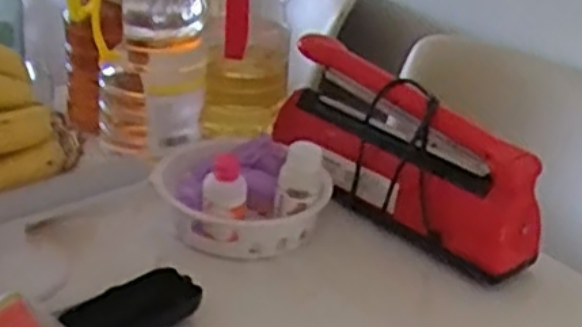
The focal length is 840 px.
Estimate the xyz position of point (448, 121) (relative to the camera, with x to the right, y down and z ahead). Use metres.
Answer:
(0.135, -0.036, 0.726)

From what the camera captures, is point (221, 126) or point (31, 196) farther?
point (221, 126)

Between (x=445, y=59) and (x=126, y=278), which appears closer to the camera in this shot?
(x=126, y=278)

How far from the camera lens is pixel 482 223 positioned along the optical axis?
2.303 ft

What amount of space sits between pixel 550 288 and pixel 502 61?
304 millimetres

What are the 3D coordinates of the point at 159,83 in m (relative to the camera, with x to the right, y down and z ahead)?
(-0.130, -0.079, 0.830)

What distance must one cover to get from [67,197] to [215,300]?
0.149 meters

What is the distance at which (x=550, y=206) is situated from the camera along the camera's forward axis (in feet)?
2.982

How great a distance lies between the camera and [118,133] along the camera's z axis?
0.843 metres

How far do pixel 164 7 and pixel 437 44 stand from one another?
0.378m

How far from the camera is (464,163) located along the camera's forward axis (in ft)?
2.362

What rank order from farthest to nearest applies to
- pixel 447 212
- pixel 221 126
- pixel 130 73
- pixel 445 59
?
pixel 445 59 > pixel 221 126 > pixel 130 73 > pixel 447 212

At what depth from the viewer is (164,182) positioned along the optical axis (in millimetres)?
783

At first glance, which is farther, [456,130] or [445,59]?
[445,59]

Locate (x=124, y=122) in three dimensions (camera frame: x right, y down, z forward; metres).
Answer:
(-0.167, -0.041, 0.841)

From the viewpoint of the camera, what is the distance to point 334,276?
0.741 metres

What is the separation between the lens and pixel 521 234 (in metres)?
0.725

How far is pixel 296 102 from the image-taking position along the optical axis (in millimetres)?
845

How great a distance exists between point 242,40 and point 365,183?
18.7cm

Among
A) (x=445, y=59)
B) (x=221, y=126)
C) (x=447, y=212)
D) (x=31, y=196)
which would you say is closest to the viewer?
(x=31, y=196)

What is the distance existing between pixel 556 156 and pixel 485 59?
0.138 metres

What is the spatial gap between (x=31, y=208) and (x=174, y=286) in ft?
0.412

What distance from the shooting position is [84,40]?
32.98 inches
